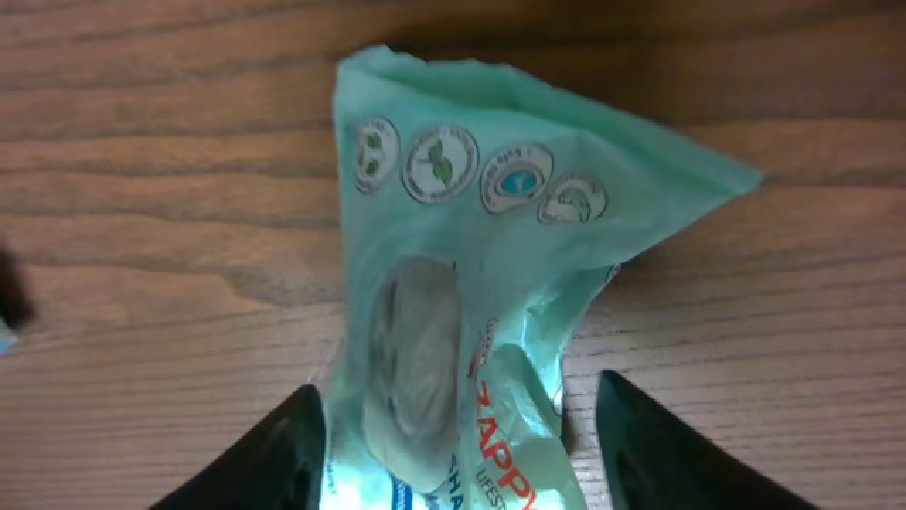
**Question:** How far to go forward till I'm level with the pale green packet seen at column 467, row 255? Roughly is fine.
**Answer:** 7 mm

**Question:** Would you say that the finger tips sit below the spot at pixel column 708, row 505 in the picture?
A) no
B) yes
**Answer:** A

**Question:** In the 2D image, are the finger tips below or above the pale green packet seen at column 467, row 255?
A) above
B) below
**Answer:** B

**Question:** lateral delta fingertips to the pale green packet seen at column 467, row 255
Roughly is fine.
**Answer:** 4 mm to the right

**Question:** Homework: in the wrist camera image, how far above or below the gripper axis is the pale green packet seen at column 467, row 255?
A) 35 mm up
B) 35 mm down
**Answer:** A

